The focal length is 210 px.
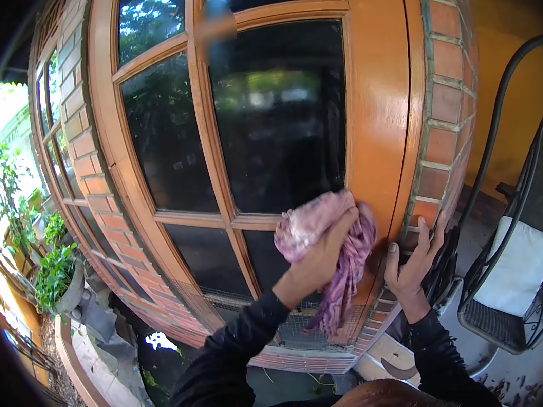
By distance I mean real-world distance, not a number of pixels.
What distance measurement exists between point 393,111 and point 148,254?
681 millimetres

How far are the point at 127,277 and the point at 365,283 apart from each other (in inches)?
41.87

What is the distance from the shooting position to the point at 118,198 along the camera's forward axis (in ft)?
1.447

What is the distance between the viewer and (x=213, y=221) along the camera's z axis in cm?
41.2

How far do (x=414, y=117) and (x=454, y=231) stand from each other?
0.783 meters

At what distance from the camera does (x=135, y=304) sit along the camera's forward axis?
1.030 m

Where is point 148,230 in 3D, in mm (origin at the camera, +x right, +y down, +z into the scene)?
(-339, 75, 496)

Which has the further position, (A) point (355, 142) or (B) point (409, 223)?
(B) point (409, 223)

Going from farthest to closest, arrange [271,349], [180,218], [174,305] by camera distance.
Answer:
[271,349]
[174,305]
[180,218]

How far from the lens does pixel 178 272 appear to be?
0.578m

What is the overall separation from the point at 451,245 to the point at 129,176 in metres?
1.152

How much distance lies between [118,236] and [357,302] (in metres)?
0.731

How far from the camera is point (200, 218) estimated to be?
1.385 ft

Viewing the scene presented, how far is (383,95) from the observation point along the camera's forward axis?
0.211 metres

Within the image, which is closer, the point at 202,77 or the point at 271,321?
the point at 202,77

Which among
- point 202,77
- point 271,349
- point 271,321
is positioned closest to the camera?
point 202,77

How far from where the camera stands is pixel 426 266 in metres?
0.274

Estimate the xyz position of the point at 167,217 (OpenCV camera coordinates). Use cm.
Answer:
(-24.4, 3.5, 44.7)

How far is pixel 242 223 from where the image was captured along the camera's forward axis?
1.267 feet

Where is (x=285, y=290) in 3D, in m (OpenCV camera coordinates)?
(0.021, 0.149, 0.337)

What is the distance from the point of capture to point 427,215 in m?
0.264

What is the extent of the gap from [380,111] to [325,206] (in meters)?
0.155

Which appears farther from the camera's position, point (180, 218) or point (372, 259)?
point (180, 218)
